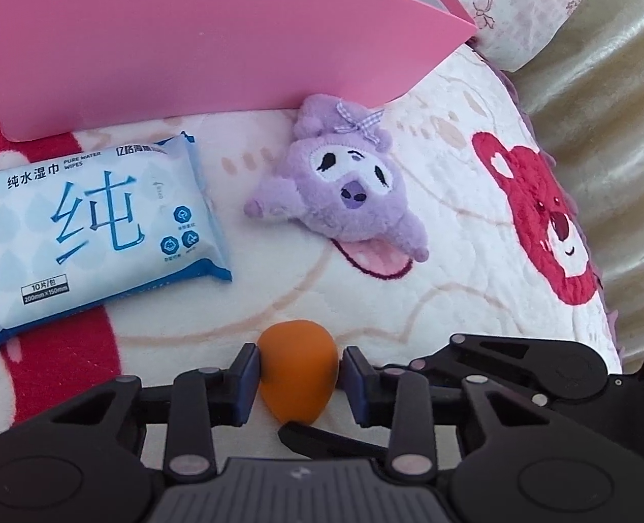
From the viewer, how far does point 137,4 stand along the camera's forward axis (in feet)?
0.360

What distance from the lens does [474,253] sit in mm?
288

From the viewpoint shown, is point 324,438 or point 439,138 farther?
point 439,138

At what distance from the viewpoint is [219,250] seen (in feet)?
0.564

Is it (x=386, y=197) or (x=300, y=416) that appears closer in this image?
(x=300, y=416)

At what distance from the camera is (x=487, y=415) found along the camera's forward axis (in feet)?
0.251

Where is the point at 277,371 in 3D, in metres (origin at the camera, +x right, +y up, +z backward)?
(-0.017, -0.043, -0.144)

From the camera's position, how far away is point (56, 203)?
13.6cm

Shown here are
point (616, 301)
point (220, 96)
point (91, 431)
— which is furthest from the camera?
point (616, 301)

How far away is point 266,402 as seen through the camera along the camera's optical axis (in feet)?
0.529

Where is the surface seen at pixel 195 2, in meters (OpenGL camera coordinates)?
(-0.050, 0.107, -0.122)

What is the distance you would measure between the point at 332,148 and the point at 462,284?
0.464ft

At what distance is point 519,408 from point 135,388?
3.85 inches

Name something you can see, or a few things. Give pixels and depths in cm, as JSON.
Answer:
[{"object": "bear-print blanket", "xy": [457, 279], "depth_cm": 26.7}, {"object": "pink box", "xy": [193, 39], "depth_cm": 14.4}]

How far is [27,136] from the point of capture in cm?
14.4

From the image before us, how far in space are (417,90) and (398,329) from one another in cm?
23.8

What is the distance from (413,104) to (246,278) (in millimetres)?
234

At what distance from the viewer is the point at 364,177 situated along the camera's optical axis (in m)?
0.206
